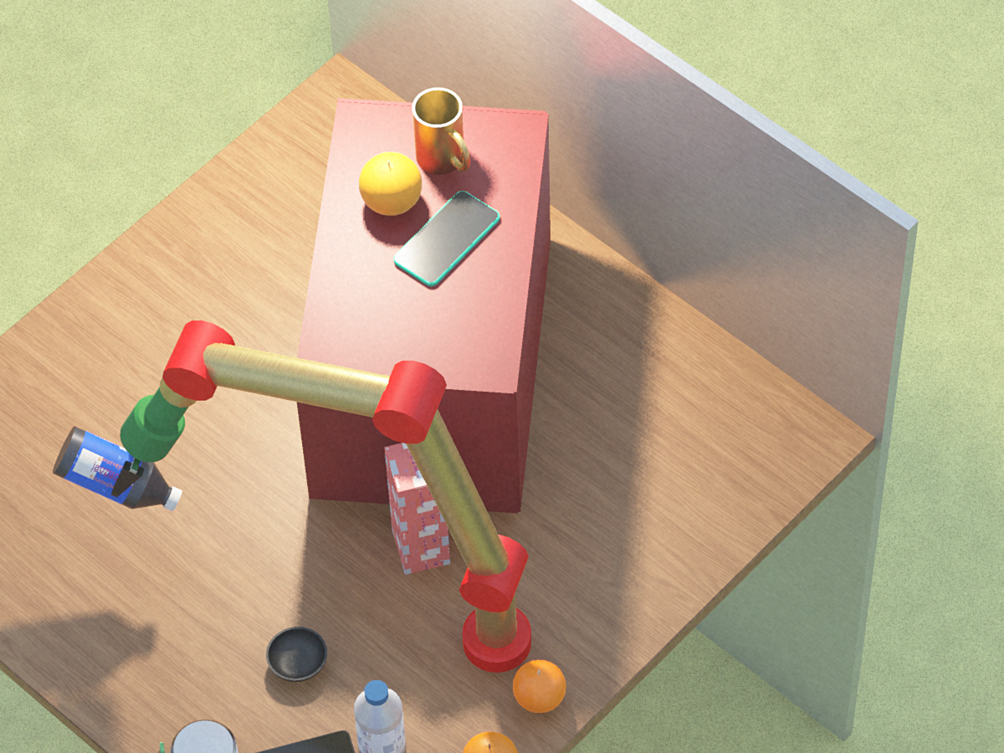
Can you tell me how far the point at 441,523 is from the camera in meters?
4.580

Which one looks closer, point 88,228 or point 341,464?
point 341,464

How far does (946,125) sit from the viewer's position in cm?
616.2

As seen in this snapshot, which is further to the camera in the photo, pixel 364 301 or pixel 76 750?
pixel 76 750

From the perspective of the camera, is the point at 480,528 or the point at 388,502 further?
the point at 388,502

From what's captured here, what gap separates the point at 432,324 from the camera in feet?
14.874

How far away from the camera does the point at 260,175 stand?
5043 mm

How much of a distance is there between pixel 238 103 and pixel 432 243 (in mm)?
1702

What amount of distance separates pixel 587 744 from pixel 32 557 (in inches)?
45.61

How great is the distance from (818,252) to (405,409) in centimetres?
70.4

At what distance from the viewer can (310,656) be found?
459.2cm

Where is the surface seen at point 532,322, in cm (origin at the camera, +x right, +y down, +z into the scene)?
(4.1, -7.3, 469.3)

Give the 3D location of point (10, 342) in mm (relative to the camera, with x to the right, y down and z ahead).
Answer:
(-689, -48, 4888)

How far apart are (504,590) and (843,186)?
666mm

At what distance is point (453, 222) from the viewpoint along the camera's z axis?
4.615m

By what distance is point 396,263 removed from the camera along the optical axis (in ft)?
15.028

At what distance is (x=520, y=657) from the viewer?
4564 millimetres
